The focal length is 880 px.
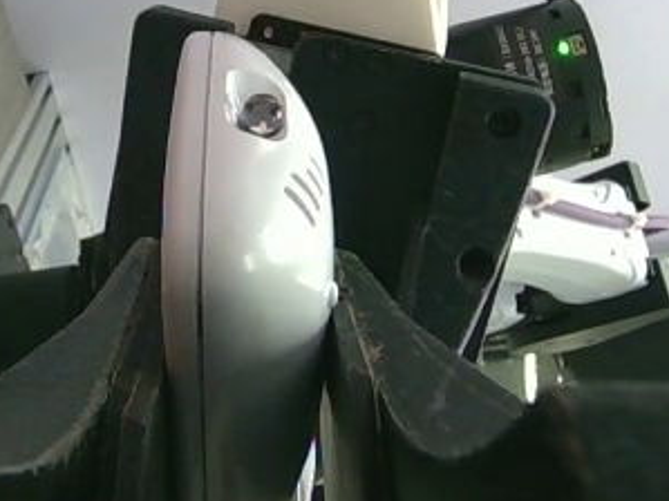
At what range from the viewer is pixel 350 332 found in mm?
102

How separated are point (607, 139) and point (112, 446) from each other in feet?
0.792

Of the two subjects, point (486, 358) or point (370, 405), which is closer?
point (370, 405)

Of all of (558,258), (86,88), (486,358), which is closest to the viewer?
(558,258)

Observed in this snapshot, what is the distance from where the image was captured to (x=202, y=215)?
0.097 meters

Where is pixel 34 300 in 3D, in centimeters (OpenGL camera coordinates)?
(-16.9, -2.8, -48.8)

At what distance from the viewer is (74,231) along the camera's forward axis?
77.3cm

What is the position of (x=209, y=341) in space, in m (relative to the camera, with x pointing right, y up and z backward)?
(-0.014, -0.010, -0.100)

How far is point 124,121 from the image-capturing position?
19.2cm

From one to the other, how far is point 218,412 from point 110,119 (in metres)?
0.704

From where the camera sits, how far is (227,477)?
0.108 meters

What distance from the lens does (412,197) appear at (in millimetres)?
202

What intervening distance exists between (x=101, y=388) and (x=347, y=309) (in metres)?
0.036

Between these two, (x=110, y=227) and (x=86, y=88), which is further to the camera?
(x=86, y=88)

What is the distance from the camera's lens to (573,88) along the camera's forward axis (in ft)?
0.914

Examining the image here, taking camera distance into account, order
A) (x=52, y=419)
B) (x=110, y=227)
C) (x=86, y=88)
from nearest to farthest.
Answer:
(x=52, y=419) → (x=110, y=227) → (x=86, y=88)

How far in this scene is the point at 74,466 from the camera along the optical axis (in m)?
0.061

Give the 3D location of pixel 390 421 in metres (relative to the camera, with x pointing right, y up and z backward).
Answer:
(0.004, -0.013, -0.071)

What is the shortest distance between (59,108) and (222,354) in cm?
71.1

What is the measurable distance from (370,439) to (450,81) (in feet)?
0.458

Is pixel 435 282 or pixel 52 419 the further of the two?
pixel 435 282

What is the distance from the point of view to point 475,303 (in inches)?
7.71

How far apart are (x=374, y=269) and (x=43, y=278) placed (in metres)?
0.350
